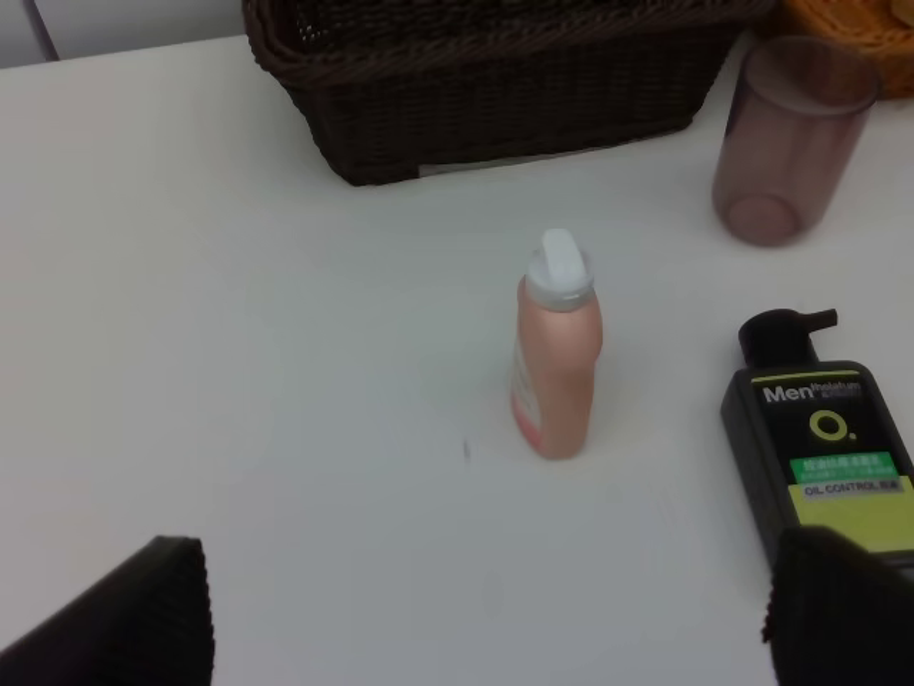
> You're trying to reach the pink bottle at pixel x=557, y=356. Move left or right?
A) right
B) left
A) right
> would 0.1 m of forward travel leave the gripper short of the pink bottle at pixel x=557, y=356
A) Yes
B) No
A) Yes
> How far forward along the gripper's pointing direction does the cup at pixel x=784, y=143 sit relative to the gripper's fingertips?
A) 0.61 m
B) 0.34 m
B) 0.34 m
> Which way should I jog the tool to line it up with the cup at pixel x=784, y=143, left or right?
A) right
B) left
A) right
